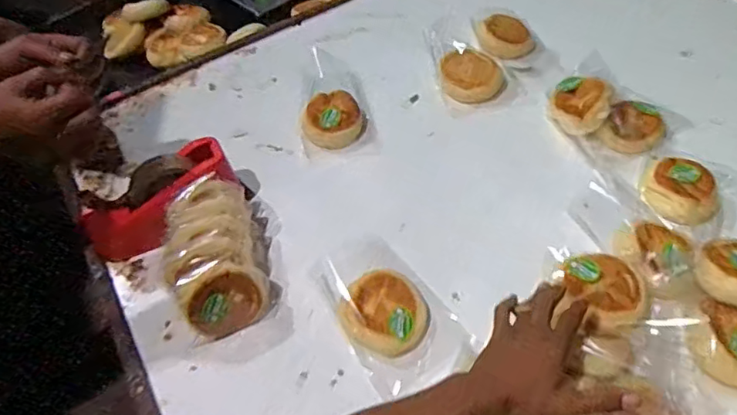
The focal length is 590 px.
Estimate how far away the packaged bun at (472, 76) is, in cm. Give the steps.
Opposite edges: (438, 76), (505, 76)
Real size: about 10.9 cm
Size in pixels = 505 - 438 = 67 px
Distance from the camera = focal length * real size / size in pixels = 590 * 10.9 / 67 = 96.0 cm
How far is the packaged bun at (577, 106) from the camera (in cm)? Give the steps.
Opposite edges: (547, 101), (614, 100)
Real size: about 10.1 cm
Size in pixels = sqrt((614 - 547)^2 + (101 - 100)^2) = 67 px
Distance from the camera = focal length * real size / size in pixels = 590 * 10.1 / 67 = 88.9 cm
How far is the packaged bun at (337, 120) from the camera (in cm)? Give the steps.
Opposite edges: (300, 120), (366, 120)
Real size: about 10.3 cm
Size in pixels = 366 - 300 = 66 px
Distance from the camera = focal length * real size / size in pixels = 590 * 10.3 / 66 = 92.1 cm
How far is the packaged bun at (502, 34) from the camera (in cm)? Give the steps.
Opposite edges: (475, 37), (534, 37)
Real size: about 10.2 cm
Size in pixels = 534 - 475 = 59 px
Distance from the camera = focal length * real size / size in pixels = 590 * 10.2 / 59 = 102.0 cm
